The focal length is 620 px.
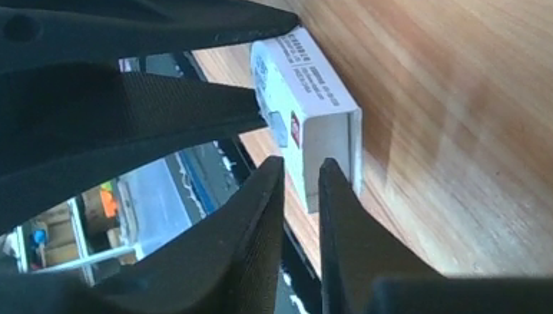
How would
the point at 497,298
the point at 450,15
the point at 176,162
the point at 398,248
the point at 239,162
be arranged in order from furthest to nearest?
the point at 176,162 > the point at 239,162 > the point at 450,15 > the point at 398,248 > the point at 497,298

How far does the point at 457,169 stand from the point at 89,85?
0.447 ft

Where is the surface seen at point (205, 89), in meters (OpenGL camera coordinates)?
(-0.025, 0.024, -0.220)

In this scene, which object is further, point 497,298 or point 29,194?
point 29,194

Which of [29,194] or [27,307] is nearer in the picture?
[27,307]

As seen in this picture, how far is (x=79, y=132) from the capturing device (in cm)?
20.2

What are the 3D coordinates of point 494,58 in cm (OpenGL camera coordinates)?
(4.3, 1.9, -11.6)

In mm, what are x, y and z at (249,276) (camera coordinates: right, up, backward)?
(-4, -18, -99)

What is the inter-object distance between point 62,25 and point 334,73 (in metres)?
0.075

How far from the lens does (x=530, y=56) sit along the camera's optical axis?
4.21 inches

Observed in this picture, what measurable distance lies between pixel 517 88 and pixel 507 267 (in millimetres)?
40

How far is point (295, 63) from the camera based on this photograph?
179 millimetres

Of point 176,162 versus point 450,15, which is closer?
point 450,15

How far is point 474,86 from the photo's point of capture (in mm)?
124

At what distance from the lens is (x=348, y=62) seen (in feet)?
0.574

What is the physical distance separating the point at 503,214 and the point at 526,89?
0.096 feet

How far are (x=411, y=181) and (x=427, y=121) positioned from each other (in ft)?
0.066

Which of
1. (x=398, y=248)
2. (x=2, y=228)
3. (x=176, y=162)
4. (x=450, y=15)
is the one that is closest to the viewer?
(x=398, y=248)

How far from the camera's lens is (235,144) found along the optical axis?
0.329 m

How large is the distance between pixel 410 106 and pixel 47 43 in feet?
0.318

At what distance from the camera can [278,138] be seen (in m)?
0.184

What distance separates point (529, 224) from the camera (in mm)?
120

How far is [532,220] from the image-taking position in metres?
0.119
